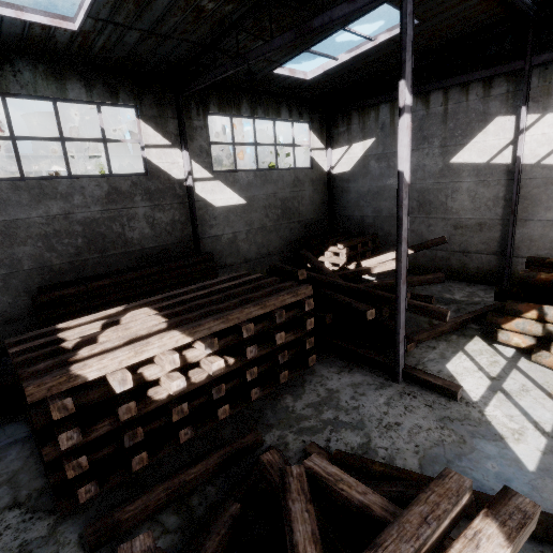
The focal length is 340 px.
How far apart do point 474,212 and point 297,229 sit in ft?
23.6

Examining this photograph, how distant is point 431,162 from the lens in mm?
13363

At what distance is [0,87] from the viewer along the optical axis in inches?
326

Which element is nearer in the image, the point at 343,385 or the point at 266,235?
the point at 343,385

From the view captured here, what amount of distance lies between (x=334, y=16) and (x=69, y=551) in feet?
31.1

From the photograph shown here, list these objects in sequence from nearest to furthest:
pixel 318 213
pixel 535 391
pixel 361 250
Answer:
pixel 535 391 → pixel 361 250 → pixel 318 213

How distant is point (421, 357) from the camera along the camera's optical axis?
27.2 feet

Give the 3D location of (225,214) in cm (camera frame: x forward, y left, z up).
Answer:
(1323, 198, 240)

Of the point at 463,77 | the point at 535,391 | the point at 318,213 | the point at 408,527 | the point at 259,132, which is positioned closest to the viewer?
the point at 408,527

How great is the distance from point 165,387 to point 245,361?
167 cm

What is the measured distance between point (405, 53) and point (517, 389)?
6626 mm

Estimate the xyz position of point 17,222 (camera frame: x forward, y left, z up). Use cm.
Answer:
(891, 675, 142)

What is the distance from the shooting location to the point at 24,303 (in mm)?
9280

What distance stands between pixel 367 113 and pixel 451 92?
3518 millimetres

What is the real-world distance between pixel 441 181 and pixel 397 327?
28.8ft

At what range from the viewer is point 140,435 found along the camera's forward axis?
5.23 meters

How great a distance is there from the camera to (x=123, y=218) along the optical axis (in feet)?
35.1

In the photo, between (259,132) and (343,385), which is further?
(259,132)

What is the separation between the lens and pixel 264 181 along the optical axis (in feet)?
46.8

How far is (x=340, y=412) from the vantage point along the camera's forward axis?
6.57m

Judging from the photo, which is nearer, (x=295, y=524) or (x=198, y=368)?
(x=295, y=524)

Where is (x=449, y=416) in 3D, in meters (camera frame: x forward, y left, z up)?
(6.25, -3.13, -2.52)

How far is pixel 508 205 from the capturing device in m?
11.9
